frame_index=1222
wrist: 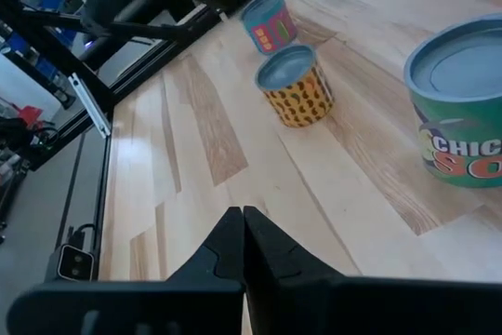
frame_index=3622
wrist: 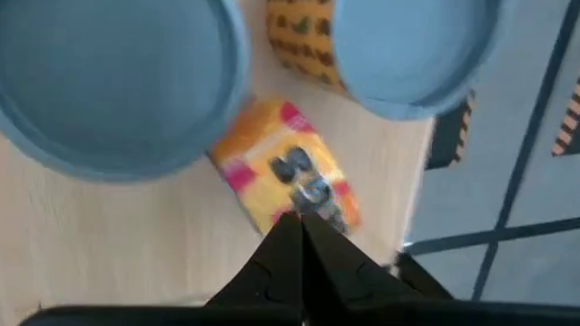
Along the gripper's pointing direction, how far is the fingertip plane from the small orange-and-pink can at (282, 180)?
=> 0.013 m
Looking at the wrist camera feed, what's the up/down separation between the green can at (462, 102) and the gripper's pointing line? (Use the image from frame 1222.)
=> 0.034 m up
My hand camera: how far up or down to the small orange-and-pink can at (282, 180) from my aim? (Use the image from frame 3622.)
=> 0.009 m up
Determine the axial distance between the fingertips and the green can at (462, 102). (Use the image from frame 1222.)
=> 0.058 m
